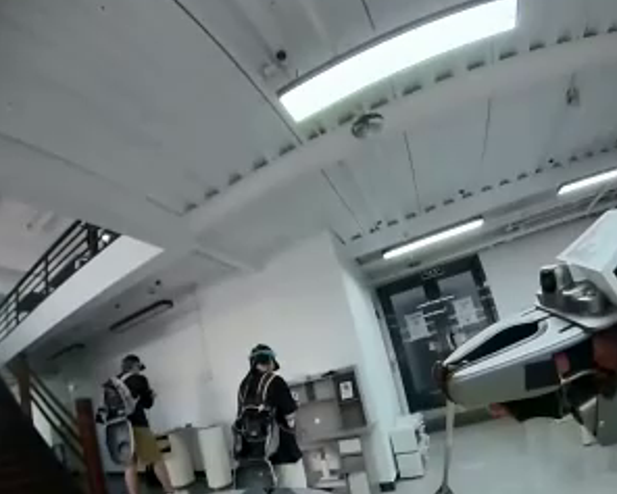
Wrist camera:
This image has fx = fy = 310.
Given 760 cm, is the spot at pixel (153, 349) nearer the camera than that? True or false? true
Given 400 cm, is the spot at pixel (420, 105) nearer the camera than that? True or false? true
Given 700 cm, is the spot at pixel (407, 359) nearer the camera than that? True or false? true
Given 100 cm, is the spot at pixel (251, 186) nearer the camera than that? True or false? false
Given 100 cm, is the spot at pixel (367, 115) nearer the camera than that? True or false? false
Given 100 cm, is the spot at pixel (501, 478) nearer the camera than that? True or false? false
